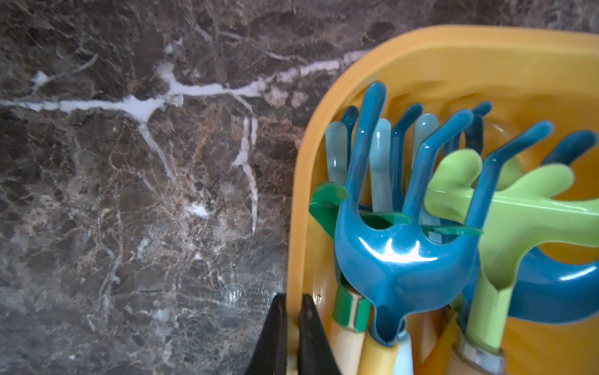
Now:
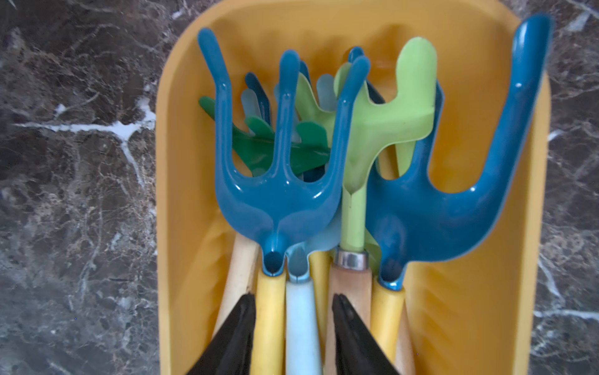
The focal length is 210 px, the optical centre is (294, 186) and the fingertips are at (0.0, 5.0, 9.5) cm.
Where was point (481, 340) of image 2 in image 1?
out of view
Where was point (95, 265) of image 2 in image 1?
[119, 277]
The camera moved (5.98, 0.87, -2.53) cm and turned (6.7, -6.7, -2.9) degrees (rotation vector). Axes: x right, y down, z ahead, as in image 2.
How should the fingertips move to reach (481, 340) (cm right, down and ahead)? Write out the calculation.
Match in image 1: out of view, so can't triangulate
Estimated depth ≈ 9.8 cm
Right of the camera ≈ 8.8 cm
Down from the camera ≈ 6.7 cm
Offset = (right, down, depth) − fingertips = (8.8, 6.7, 9.8) − (0.0, 5.0, 9.5) = (8.8, 1.7, 0.3) cm
Between the fingers? no
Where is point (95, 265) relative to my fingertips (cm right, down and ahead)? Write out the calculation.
Match in image 1: (119, 277)
Lens distortion: small
With the camera's turn undone = (119, 277) rotated by (-6.7, 6.7, 2.9) degrees = (145, 290)
Shift in x = 145 − 95 = 50 px
Pixels from centre = 145 − 294 = -149 px
Depth = (focal length × move right − pixels from centre × move ahead) / shift = (210 × 5.98 − (-149) × (-2.53)) / 50 = (1255.8 − 376.97) / 50 = 878.83 / 50 = 17.6 cm
Right of the camera ≈ -16.7 cm
Down from the camera ≈ 6.2 cm
Offset = (right, down, depth) − fingertips = (-16.7, 6.2, 17.6) − (0.0, 5.0, 9.5) = (-16.7, 1.2, 8.1) cm
Between the fingers? no
